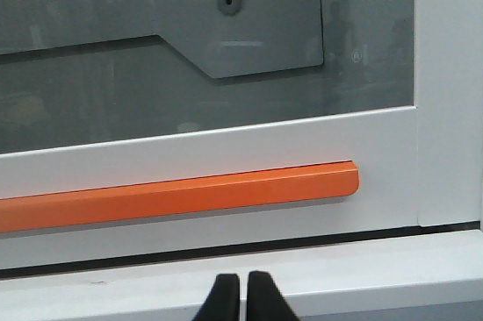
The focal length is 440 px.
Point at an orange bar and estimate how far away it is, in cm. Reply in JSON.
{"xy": [323, 180], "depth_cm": 34.8}
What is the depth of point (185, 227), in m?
0.375
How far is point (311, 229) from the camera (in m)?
0.378
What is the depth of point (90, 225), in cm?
36.9
